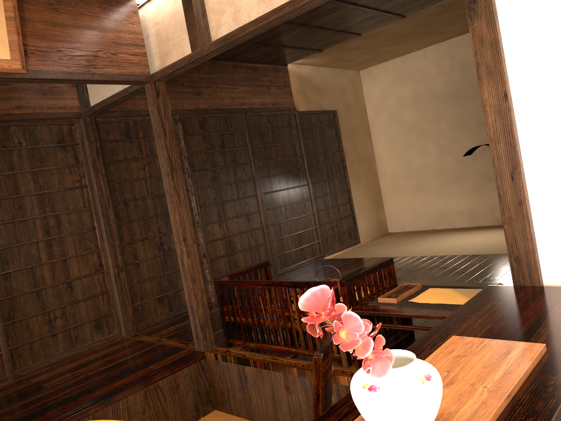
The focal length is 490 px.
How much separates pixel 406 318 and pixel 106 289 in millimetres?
2667

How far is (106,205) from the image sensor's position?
4359 mm

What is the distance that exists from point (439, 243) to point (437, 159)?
1.45 meters

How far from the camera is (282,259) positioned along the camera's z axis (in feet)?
19.5

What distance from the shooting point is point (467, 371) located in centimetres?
127

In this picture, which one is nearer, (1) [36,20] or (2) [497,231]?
(1) [36,20]

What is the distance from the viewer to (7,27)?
2781mm

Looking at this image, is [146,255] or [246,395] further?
[146,255]

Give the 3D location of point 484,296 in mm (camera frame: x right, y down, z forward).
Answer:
(808, 395, 1923)

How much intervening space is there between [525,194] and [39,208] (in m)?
3.63

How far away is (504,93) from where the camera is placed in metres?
1.91

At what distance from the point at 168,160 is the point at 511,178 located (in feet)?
7.74

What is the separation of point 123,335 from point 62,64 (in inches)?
97.1

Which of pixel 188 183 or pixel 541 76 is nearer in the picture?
pixel 541 76

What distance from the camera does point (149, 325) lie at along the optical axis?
4596mm

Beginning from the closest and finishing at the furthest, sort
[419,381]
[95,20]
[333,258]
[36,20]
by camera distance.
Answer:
[419,381] < [36,20] < [95,20] < [333,258]

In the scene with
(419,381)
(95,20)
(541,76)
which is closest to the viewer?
(419,381)

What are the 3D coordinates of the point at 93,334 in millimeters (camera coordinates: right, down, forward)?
(-1626, 1201, 4221)

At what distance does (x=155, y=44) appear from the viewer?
3.57 meters

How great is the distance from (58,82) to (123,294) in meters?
2.07

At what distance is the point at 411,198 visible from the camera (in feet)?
24.6

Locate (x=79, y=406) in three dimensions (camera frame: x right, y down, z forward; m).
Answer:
(-1.23, 1.28, 2.97)

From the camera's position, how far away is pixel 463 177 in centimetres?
690
